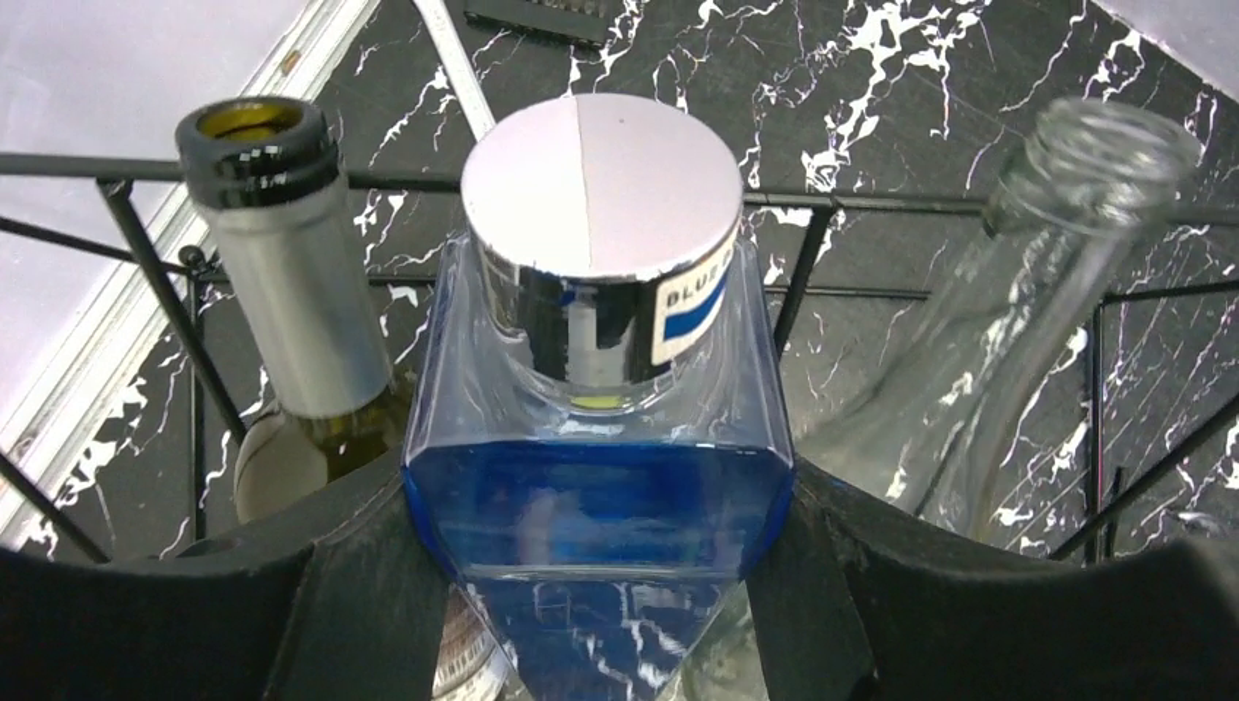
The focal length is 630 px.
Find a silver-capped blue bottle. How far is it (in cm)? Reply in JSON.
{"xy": [599, 473], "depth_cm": 9.2}
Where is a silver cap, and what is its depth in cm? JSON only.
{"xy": [599, 183], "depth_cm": 7.9}
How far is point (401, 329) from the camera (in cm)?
33.8
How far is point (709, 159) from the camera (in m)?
0.080
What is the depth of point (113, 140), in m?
0.309
